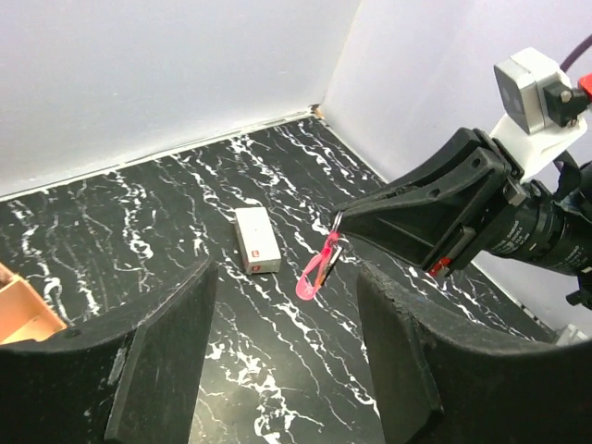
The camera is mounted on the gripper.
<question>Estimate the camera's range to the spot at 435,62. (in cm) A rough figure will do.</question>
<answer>Roughly 70 cm</answer>
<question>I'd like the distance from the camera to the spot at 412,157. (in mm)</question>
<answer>Roughly 811 mm</answer>
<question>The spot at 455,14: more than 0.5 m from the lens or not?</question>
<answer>Yes</answer>
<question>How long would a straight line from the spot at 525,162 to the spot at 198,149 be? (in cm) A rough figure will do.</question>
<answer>Roughly 62 cm</answer>
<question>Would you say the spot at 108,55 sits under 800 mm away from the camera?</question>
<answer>Yes</answer>
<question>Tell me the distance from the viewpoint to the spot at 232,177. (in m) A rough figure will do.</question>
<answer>Roughly 0.72 m</answer>
